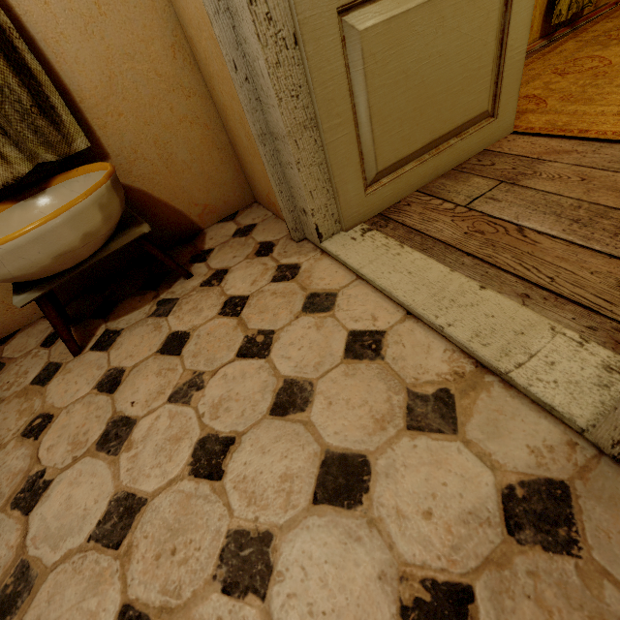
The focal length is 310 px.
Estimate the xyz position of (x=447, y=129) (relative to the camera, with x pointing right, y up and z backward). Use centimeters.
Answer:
(63, 83, -142)

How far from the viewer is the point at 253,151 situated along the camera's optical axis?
1535 millimetres

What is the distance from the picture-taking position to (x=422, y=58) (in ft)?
3.87

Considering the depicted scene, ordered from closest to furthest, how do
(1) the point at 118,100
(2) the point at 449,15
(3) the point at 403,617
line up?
(3) the point at 403,617 < (2) the point at 449,15 < (1) the point at 118,100

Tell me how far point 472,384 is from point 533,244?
63 centimetres

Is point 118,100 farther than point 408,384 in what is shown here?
Yes

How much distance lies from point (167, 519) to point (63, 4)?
1902 mm

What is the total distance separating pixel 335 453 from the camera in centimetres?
80

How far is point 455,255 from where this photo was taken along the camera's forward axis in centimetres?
118

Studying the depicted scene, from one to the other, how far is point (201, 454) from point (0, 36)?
5.37 feet

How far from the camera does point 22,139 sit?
127 cm

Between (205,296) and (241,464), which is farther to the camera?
(205,296)

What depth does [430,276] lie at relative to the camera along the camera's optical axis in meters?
1.10

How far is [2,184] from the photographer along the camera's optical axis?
132cm

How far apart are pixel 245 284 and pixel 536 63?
274cm

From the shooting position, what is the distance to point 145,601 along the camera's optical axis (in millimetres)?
700

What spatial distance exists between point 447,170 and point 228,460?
5.26 ft

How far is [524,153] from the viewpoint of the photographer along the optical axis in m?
1.53

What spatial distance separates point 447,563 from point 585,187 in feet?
4.72

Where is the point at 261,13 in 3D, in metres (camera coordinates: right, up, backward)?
(-0.14, 0.85, -0.89)

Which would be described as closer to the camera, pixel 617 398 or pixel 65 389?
pixel 617 398

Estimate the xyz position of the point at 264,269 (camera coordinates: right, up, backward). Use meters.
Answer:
(-0.21, 0.19, -1.46)

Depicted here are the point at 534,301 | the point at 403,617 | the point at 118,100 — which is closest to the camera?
the point at 403,617
